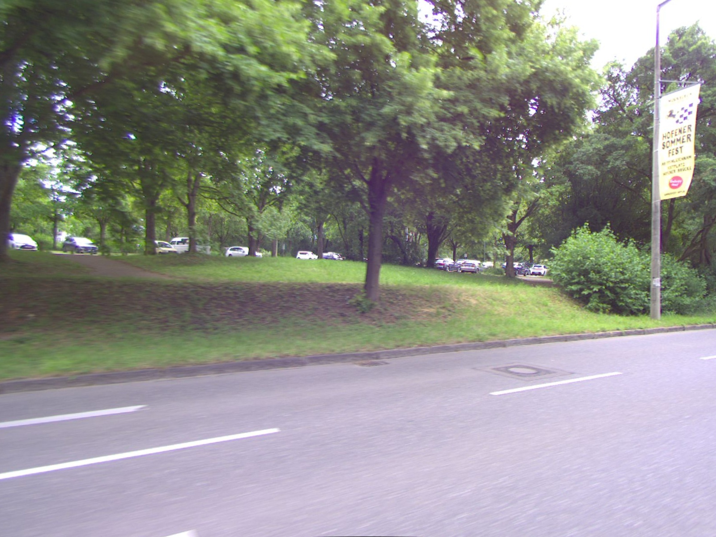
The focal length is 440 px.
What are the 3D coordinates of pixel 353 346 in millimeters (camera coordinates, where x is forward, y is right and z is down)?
(8636, -77, 1463)

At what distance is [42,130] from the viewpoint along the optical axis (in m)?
8.14

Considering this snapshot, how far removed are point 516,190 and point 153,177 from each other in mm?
9675

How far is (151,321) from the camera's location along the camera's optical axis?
32.0 feet

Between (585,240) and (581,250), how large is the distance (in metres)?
0.41

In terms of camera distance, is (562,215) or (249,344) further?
(562,215)

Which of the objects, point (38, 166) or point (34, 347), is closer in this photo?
point (34, 347)

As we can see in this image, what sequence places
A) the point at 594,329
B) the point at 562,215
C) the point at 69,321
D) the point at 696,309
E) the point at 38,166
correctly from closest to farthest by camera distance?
1. the point at 38,166
2. the point at 69,321
3. the point at 594,329
4. the point at 696,309
5. the point at 562,215

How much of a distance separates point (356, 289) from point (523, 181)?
582cm

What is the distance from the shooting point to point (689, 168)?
56.5 ft

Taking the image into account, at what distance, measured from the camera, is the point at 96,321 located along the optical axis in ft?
30.5

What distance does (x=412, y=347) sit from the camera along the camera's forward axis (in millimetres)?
9127

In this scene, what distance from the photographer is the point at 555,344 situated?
32.5 ft

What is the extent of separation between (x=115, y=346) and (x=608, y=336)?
11490 millimetres

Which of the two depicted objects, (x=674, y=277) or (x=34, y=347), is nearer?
(x=34, y=347)

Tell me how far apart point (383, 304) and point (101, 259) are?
13.8m

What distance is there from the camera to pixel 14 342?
24.3 feet

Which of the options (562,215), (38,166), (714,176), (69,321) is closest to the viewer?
(38,166)

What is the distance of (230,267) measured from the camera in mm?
19563

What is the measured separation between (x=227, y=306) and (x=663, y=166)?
1519 centimetres

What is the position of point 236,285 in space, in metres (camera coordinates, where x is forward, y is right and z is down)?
(12.61, -3.43, 0.48)

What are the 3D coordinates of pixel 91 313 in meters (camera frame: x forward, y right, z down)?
(9.62, -5.71, 0.94)

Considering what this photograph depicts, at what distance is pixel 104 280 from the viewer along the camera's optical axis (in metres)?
11.2
